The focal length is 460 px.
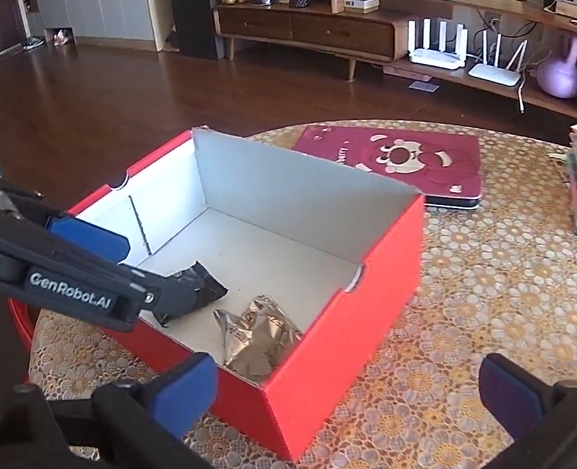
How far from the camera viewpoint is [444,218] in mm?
496

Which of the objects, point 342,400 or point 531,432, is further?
point 342,400

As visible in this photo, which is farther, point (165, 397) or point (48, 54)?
point (48, 54)

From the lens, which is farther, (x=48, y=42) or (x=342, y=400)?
(x=48, y=42)

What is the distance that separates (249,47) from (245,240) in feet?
7.84

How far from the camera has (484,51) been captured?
1709 millimetres

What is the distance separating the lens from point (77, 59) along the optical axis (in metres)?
3.37

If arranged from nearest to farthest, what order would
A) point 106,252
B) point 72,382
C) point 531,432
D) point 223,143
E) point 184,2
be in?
1. point 531,432
2. point 106,252
3. point 72,382
4. point 223,143
5. point 184,2

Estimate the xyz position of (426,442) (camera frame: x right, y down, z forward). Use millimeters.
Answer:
(98, 152, 300)

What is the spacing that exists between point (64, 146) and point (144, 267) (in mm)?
1879

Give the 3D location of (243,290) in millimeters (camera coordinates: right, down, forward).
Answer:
(-45, 54, 445)

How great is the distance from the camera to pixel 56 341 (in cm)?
42.4

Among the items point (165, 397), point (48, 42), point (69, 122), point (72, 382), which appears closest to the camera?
point (165, 397)

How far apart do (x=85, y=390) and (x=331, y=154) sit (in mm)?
410

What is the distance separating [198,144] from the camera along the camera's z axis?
503mm

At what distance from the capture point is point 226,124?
6.366 ft

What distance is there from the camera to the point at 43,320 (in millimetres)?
448

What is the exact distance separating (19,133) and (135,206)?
2415 millimetres

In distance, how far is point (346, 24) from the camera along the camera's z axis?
187.5cm

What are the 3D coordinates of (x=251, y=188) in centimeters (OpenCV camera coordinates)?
(-4.0, -4.9, 48.7)

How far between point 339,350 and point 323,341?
0.03 metres

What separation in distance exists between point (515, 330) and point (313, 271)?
0.20m

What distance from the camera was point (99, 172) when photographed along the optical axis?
1769 millimetres
